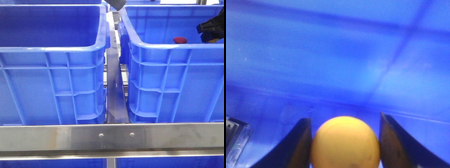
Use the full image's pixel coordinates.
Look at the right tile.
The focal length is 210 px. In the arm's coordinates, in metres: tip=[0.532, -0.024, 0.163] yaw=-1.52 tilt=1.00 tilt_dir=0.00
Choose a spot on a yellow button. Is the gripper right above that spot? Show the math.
Yellow button: at (346, 150)
Going straight down, the gripper lands at: (345, 133)
Gap right in the image ~ -0.001 m
Gap up in the image ~ -0.012 m
Image right, in the arm's axes = (cos(yaw), sin(yaw)) = (cos(-1.52), sin(-1.52)) = (0.051, -0.999)
Image up, in the arm's axes = (-sin(yaw), cos(yaw)) = (0.999, 0.051)
Move = gap right * image right + gap up * image up = -0.001 * (0.051, -0.999) + (-0.012) * (0.999, 0.051) = (-0.012, 0.000) m
New position = tip + move = (0.532, -0.024) + (-0.012, 0.000) = (0.520, -0.024) m
Distance to move = sqrt((-0.012)**2 + 0.000**2) = 0.012 m
Lined up (within 0.02 m)? 0.012 < 0.02, so yes
